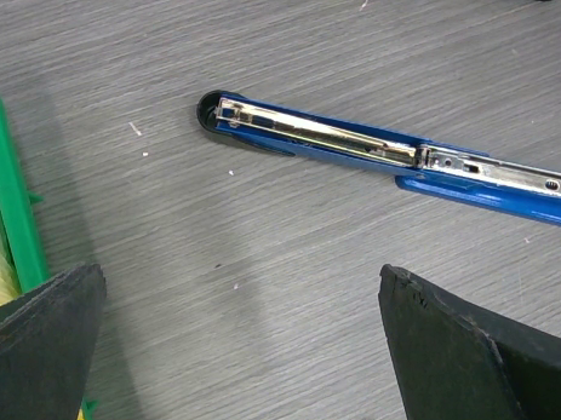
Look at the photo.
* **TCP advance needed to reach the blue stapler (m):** 0.129
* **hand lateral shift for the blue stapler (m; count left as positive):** -0.128
